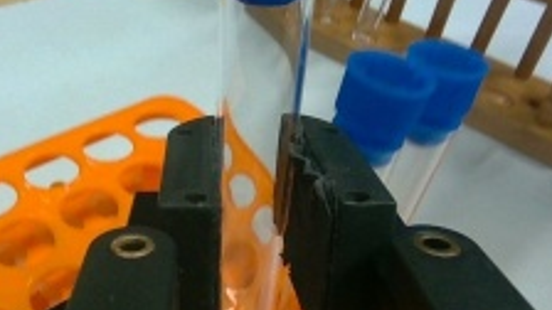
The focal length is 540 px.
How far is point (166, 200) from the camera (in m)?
0.076
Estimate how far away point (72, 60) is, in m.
0.327
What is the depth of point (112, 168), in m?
0.180
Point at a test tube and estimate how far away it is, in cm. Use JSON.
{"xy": [454, 65], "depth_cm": 11.0}
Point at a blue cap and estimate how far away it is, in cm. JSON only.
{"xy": [385, 87], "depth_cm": 9.4}
